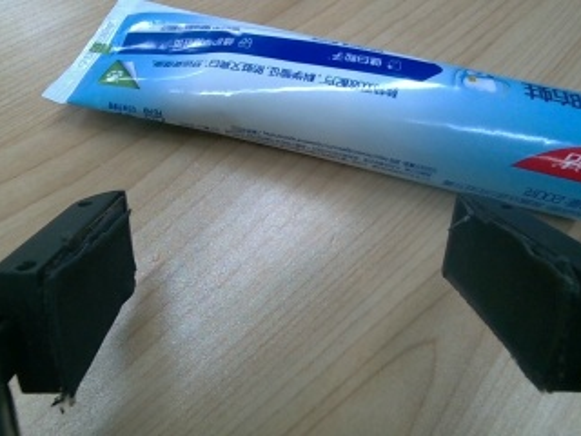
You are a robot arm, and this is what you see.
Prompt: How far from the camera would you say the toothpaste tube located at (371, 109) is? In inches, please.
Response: The toothpaste tube located at (371, 109) sits about 4.7 inches away.

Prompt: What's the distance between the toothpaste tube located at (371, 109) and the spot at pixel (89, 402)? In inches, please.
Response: ~4.5 inches

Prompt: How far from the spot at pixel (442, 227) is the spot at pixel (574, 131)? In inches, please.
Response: Looks like 1.8 inches.

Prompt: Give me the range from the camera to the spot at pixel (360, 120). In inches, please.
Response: It's 4.7 inches away.

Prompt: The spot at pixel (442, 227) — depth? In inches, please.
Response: I'd say 5.4 inches.

